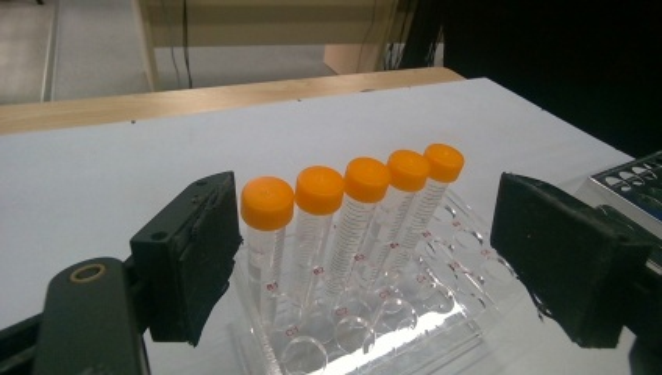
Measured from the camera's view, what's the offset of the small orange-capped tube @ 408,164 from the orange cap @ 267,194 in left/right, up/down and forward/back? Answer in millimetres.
62 mm right, 14 mm up and 33 mm forward

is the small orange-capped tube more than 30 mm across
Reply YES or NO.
NO

